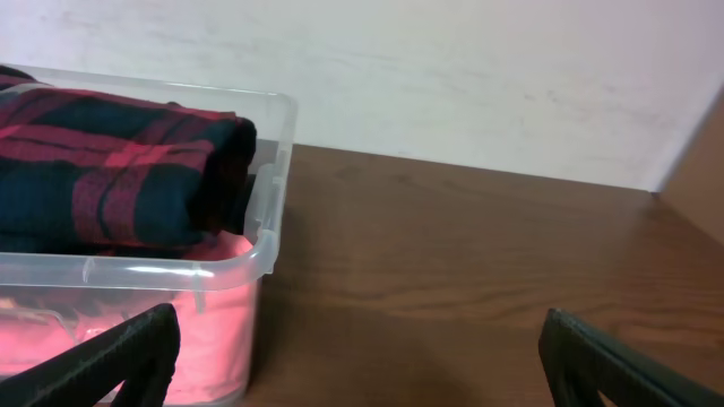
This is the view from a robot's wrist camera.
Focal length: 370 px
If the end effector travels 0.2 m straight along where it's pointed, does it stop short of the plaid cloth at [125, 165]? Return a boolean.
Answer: False
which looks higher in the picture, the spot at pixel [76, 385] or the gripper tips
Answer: The gripper tips
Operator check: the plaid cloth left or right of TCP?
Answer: left
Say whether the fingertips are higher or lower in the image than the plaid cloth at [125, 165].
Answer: Lower
